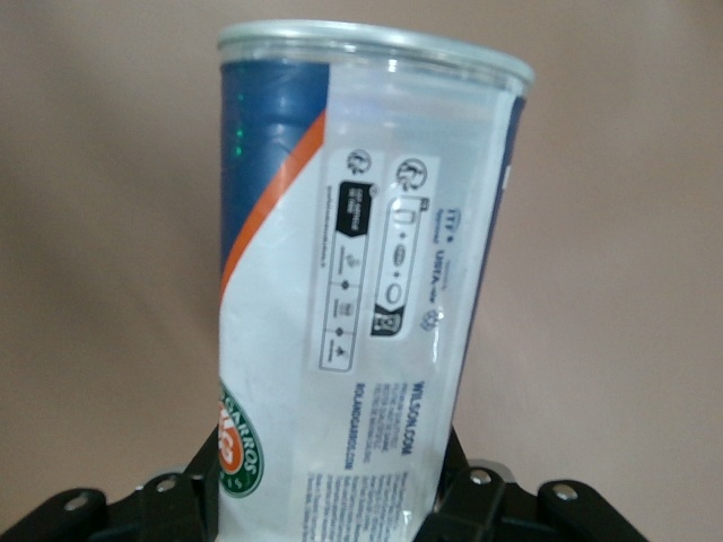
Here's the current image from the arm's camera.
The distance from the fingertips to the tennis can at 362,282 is 0.089 metres.
